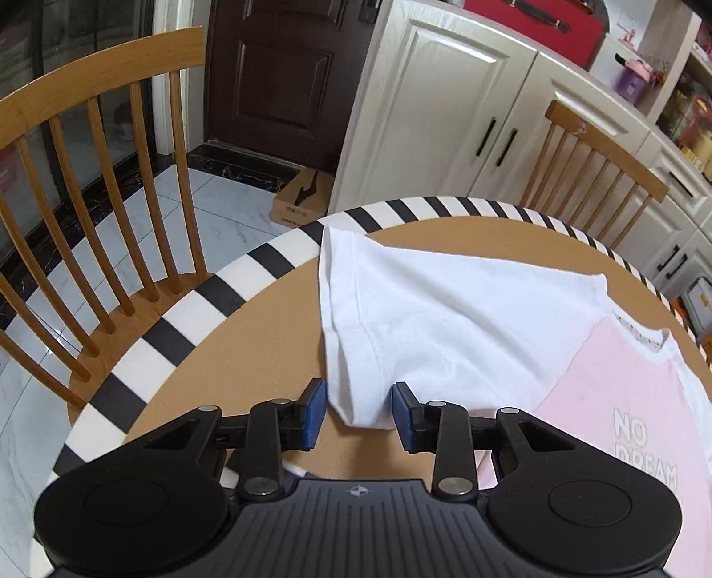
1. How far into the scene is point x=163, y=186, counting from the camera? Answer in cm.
135 cm
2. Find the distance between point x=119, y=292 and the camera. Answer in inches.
17 in
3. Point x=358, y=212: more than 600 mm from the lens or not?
no
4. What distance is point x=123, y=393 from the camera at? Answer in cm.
14 cm
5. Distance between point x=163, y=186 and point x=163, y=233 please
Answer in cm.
121 cm
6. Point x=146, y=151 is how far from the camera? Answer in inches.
14 in
